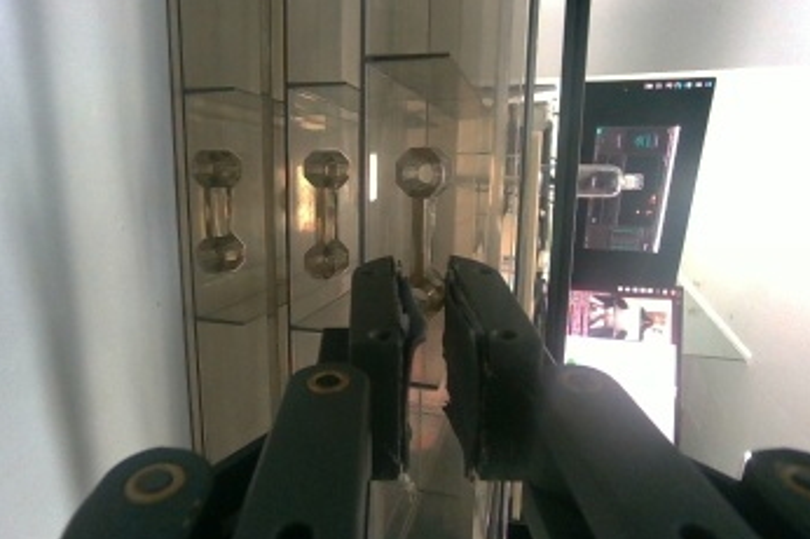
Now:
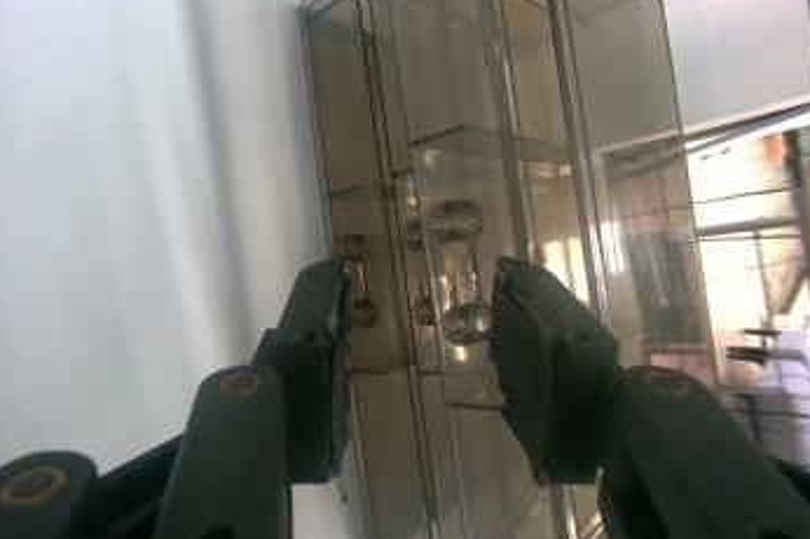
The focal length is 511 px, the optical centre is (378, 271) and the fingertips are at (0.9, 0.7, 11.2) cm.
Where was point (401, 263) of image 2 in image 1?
[283, 194]
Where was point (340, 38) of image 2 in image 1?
out of view
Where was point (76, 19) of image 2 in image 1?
out of view
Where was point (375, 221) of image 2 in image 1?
[255, 138]
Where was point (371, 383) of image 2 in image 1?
[223, 332]
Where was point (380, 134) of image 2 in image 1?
[276, 28]
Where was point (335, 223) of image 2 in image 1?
[189, 130]
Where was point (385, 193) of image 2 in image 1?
[272, 106]
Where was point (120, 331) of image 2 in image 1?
out of view
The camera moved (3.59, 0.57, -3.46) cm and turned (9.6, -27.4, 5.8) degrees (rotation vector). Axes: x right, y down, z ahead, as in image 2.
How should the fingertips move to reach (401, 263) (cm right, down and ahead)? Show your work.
Same point in image 1: (283, 194)
Lens distortion: small
With the camera's turn undone = (283, 194) rotated by (-9.6, 27.4, -5.8) degrees = (530, 278)
Disparity in x = 530 - 401 = 129 px
Pixels from centre = 530 - 378 = 152 px
Depth = (focal length * move right - pixels from centre * move ahead) / disparity = (511 * 3.59 - 152 * (-3.46)) / 129 = (1834.49 - (-525.92)) / 129 = 2360.41 / 129 = 18.3 cm
Right of the camera = (x - centre x) * depth / focal length = (401 - 378) * 18.3 / 511 = 0.8 cm
Down from the camera = (y - centre y) * depth / focal length = (263 - 271) * 18.3 / 511 = -0.3 cm
From the fingertips = (right, down, depth) - fingertips = (0.8, -0.3, 18.3) - (0.9, 0.7, 11.2) = (-0.1, -1.0, 7.1) cm
Between the fingers? no
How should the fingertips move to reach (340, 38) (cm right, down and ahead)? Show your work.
Same point in image 1: out of view, so can't triangulate
Depth: about 19.5 cm
Right of the camera = (x - centre x) * depth / focal length = (340 - 378) * 19.5 / 511 = -1.5 cm
Down from the camera = (y - centre y) * depth / focal length = (38 - 271) * 19.5 / 511 = -8.9 cm
From the fingertips = (right, down, depth) - fingertips = (-1.5, -8.9, 19.5) - (0.9, 0.7, 11.2) = (-2.4, -9.6, 8.3) cm
Between the fingers? no
